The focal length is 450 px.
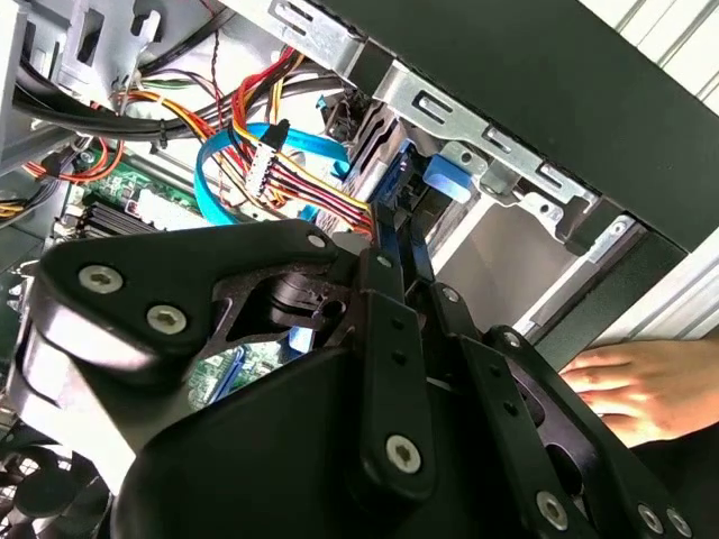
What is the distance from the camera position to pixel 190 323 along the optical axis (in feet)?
0.238

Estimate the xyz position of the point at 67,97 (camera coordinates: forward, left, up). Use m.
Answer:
(0.204, 0.135, 0.079)

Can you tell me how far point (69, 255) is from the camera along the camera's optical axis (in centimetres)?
7.2

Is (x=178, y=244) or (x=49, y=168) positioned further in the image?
(x=49, y=168)

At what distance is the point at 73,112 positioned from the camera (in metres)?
0.210

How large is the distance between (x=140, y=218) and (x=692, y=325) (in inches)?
18.35

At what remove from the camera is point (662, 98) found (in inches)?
5.07

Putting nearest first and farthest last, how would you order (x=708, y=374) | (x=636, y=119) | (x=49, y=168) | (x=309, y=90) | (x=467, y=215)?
1. (x=636, y=119)
2. (x=467, y=215)
3. (x=309, y=90)
4. (x=49, y=168)
5. (x=708, y=374)

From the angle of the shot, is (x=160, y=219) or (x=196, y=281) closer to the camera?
(x=196, y=281)

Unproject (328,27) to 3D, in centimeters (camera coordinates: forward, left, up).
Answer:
(12.2, 0.8, 6.6)

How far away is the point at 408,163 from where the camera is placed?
163 millimetres

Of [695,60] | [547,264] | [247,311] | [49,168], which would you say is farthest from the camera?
[695,60]

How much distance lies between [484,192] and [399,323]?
8.7cm

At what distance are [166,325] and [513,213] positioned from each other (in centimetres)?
22.6

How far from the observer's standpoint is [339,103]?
0.866 feet

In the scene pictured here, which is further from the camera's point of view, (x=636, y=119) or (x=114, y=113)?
(x=114, y=113)

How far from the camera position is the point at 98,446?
0.221 feet

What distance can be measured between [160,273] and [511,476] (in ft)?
0.225

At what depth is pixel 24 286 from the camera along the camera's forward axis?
315 millimetres

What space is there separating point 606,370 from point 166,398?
1.349 ft

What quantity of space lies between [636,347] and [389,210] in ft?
1.145

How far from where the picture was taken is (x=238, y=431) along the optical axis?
0.213 ft

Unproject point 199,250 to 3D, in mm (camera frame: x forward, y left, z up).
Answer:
(89, 32, 3)
